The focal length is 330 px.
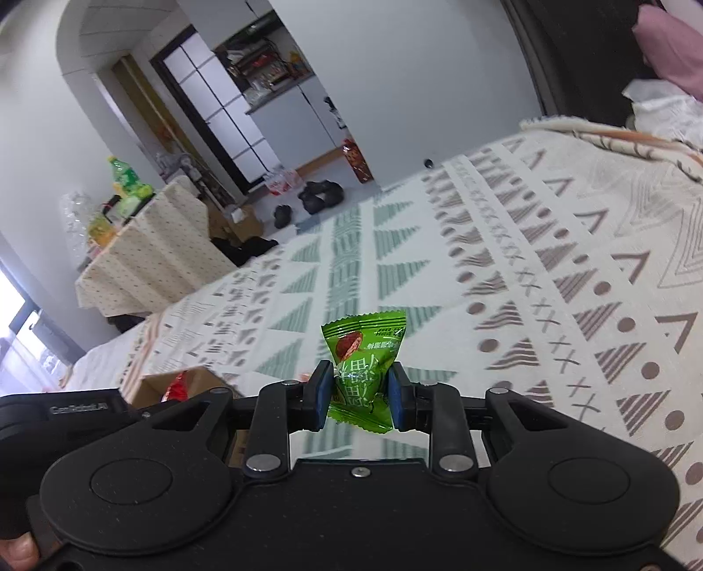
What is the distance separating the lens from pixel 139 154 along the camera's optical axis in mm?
1510

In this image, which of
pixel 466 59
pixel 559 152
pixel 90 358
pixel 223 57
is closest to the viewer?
pixel 559 152

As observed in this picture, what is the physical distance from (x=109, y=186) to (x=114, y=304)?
41.37 inches

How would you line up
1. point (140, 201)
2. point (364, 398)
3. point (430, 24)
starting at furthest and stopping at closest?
1. point (430, 24)
2. point (140, 201)
3. point (364, 398)

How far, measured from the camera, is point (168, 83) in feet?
7.849

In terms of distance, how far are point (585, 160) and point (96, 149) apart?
2.067 metres

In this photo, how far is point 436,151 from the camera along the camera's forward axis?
145.0 cm

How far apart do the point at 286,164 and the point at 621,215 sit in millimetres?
2739

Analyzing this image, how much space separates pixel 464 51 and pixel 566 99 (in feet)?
3.209

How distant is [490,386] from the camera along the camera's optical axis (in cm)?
24.1

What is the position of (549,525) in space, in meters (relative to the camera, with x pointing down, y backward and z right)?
(0.038, -0.035, 0.030)

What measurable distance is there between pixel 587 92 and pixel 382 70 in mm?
1083

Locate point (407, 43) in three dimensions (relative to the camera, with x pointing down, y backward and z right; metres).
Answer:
(-1.054, -1.109, 0.201)

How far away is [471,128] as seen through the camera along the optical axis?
1.354m

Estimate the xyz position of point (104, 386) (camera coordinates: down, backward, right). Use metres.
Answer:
(0.276, -0.680, -0.719)

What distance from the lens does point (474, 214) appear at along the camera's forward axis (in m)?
0.408

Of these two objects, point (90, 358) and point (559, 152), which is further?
point (90, 358)

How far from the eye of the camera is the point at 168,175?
8.256ft

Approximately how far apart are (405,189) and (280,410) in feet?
1.735

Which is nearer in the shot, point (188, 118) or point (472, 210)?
point (472, 210)

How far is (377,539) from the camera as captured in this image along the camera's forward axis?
0.127ft

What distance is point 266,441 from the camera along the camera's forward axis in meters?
0.064

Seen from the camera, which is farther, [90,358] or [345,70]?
[345,70]
